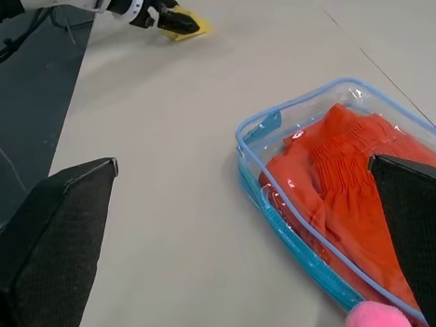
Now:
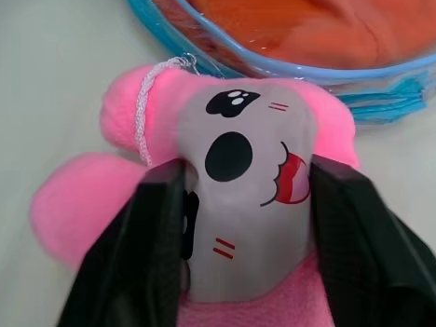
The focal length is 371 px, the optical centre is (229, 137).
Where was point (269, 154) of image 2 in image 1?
out of view
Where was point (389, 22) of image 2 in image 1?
out of view
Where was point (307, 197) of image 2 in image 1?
out of view
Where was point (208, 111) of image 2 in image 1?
out of view
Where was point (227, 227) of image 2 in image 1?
out of view
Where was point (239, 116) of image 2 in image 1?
out of view
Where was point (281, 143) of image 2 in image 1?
out of view
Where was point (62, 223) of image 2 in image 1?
out of view
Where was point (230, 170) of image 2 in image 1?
out of view
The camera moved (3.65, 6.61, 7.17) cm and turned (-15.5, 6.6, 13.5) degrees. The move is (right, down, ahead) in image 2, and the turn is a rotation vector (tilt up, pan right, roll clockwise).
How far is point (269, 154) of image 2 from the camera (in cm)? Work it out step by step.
Match in image 1: out of view, so can't triangulate
Depth ≈ 8.8 cm
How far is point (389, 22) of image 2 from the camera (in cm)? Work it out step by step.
Match in image 1: out of view, so can't triangulate
Depth ≈ 18.7 cm
